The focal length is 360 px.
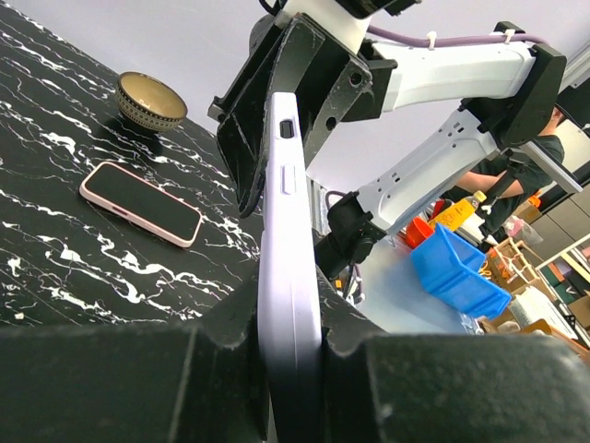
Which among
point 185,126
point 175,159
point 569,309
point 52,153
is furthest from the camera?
point 569,309

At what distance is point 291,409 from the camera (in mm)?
73

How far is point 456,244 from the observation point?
3.063 feet

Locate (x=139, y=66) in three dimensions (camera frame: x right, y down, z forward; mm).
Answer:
(-318, -320, 723)

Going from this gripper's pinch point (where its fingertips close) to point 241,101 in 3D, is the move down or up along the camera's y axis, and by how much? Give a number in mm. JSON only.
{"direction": "up", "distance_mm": 103}

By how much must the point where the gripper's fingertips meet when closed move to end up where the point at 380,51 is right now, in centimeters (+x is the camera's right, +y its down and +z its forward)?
(8.5, -19.0, 20.3)

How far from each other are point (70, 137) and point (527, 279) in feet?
11.658

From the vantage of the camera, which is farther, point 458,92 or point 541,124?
point 541,124

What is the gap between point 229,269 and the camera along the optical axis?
50.5 centimetres

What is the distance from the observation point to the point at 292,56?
217mm

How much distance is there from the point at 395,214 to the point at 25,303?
44.8 centimetres

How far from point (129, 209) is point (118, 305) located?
133 millimetres

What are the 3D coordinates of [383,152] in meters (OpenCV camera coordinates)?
(0.211, -0.173, 0.864)

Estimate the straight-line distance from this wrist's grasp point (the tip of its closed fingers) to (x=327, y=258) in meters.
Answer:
0.447

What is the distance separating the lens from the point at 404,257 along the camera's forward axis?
3.035ft

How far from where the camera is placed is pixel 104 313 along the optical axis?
1.163ft

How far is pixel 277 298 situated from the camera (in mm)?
76

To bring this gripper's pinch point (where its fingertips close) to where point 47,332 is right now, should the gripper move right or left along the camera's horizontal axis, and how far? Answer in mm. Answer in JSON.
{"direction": "left", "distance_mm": 22}

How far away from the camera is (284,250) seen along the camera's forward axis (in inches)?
3.33

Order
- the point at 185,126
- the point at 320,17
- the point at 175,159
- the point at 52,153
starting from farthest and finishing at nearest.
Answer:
the point at 185,126, the point at 175,159, the point at 52,153, the point at 320,17

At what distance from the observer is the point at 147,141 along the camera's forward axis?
23.00 inches

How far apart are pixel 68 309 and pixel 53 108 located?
12.67 inches

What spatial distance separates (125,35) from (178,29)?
0.342 ft

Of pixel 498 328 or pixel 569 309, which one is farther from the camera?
pixel 569 309

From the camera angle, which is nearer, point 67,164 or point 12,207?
point 12,207

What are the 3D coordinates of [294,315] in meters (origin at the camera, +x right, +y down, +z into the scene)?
(0.000, 0.018, 0.074)

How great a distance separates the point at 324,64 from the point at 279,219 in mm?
179
